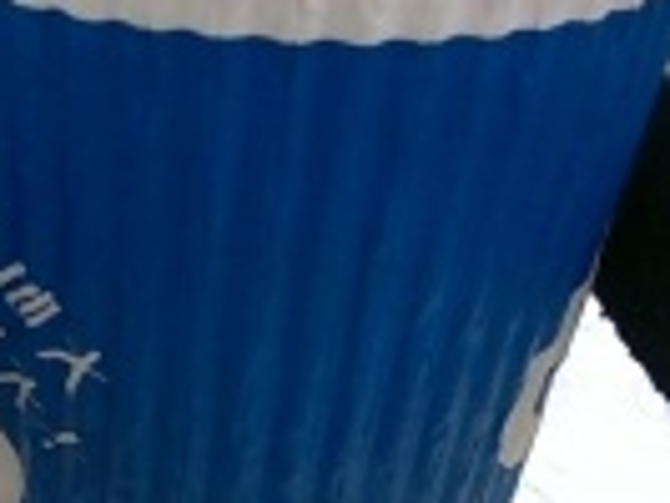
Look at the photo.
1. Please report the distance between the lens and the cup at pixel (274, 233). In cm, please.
Roughly 7.3 cm.
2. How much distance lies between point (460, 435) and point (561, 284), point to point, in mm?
About 15 mm.
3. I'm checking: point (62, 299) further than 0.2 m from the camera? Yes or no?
no
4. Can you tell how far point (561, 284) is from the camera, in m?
Approximately 0.092 m.
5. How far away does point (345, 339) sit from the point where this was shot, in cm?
Somewhere near 8.0 cm.
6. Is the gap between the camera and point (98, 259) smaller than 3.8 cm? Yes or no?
no
